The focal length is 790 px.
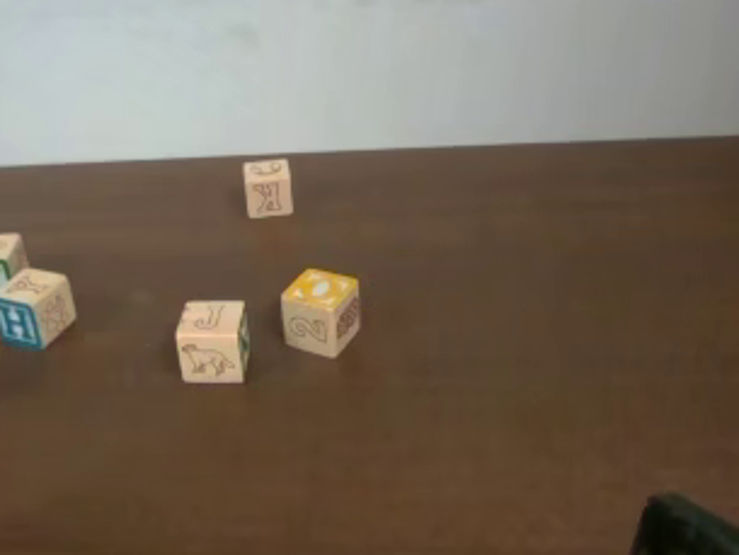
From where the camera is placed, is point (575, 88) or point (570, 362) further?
point (575, 88)

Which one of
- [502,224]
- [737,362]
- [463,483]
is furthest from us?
[502,224]

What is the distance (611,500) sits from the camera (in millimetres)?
328

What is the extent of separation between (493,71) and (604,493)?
360mm

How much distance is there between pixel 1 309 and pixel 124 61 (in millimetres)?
256

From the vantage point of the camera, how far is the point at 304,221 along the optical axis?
0.530 meters

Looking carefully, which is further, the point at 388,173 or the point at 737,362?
the point at 388,173

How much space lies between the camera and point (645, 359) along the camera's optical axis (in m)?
0.403

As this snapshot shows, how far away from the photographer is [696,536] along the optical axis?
89 millimetres

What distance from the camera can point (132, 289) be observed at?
1.514ft

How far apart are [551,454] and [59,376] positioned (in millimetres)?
241

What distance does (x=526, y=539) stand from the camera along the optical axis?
0.311 m

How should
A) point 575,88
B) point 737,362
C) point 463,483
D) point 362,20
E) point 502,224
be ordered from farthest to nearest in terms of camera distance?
1. point 575,88
2. point 362,20
3. point 502,224
4. point 737,362
5. point 463,483

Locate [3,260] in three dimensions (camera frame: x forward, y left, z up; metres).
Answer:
(0.437, 0.215, 0.010)

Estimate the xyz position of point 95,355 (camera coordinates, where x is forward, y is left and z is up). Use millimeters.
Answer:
(406, 146, -42)

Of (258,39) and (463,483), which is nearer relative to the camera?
(463,483)

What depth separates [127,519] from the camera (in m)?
0.315

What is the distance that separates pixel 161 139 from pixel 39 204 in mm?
112

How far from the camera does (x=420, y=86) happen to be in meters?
0.604

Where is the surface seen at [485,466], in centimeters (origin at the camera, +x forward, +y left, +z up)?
(34.3, -4.7, -7.9)

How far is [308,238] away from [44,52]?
266 millimetres

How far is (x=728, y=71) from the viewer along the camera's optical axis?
2.000 ft

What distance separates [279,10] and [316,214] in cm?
15.8
